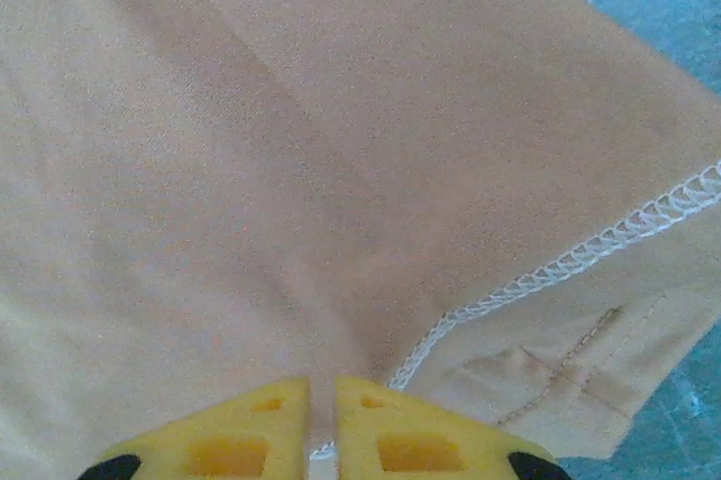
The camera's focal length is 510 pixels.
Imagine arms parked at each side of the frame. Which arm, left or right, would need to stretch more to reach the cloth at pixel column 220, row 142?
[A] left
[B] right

B

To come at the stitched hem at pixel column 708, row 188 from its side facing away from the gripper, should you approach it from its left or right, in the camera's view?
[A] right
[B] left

A

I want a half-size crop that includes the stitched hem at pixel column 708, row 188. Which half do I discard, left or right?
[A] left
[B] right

A

